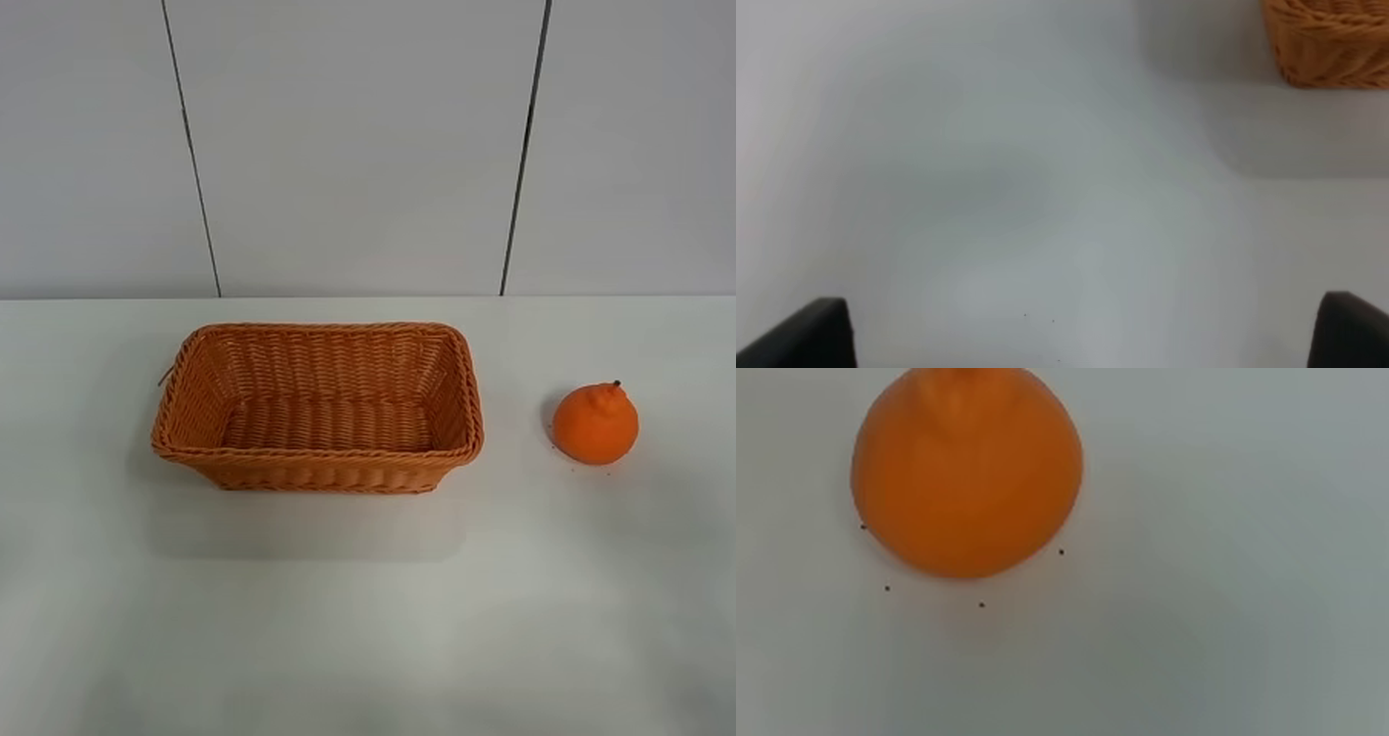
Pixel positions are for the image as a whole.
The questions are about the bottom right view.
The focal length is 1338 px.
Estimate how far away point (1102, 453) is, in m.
0.537
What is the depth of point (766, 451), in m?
0.546
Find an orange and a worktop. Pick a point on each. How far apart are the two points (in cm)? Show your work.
Orange: pixel (966, 465), depth ≈ 44.9 cm
Worktop: pixel (1354, 712), depth ≈ 44.8 cm
Gap in the image plane ≈ 15.4 cm
Depth gap = 44.9 − 44.8 = 0.1 cm
Total distance = √(gap in the image plane² + depth gap²) = √(15.4² + 0.1²) = 15.4 cm
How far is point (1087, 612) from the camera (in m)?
0.482
